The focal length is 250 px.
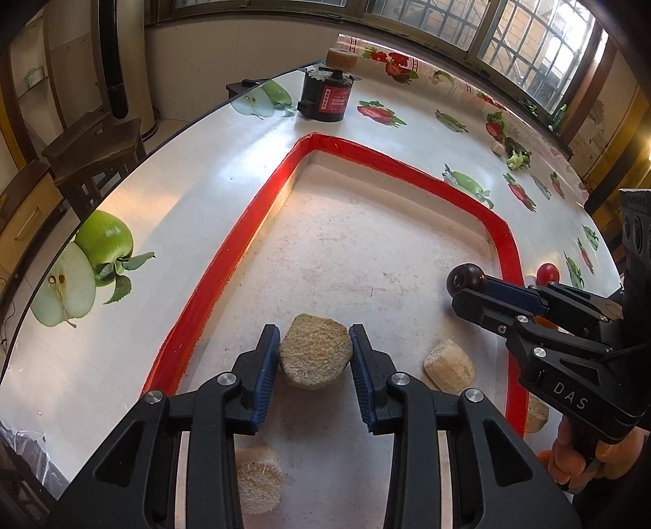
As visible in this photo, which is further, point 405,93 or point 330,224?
point 405,93

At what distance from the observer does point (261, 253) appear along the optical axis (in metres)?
0.154

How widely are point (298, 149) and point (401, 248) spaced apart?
0.107 metres

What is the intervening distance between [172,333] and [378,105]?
406 millimetres

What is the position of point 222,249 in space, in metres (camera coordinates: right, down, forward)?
(-0.044, -0.008, 0.117)

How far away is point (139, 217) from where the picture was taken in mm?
143

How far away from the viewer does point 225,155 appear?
0.196 meters

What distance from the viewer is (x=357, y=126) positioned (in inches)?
10.72

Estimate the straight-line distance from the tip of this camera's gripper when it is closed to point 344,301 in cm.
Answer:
2.9

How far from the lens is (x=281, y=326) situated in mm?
132

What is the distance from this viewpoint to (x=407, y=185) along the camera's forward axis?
19.9cm

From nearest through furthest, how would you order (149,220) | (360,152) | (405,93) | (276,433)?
(276,433) < (149,220) < (360,152) < (405,93)

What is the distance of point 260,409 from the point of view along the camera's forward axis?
71 mm

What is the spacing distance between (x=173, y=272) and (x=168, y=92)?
1.959 meters

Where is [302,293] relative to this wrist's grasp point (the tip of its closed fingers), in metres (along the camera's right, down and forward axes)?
(-0.006, -0.020, 0.014)

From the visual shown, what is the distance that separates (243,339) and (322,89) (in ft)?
0.856

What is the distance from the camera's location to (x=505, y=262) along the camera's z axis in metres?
0.176

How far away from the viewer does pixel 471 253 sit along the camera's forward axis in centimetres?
19.1

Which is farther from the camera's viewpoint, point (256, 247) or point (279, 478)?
point (256, 247)

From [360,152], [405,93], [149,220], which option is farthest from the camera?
[405,93]

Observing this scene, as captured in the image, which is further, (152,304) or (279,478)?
(152,304)

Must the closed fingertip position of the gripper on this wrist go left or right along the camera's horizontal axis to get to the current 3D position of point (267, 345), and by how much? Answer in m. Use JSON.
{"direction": "left", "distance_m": 0.019}

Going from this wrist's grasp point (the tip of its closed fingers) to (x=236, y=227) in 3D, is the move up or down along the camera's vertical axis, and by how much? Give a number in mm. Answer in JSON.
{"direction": "up", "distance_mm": 55}

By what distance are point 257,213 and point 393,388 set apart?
4.55 inches

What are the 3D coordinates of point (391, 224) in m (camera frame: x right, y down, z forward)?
(0.061, -0.033, 0.186)

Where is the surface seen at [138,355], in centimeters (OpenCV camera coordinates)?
(-9.6, 4.9, 10.7)
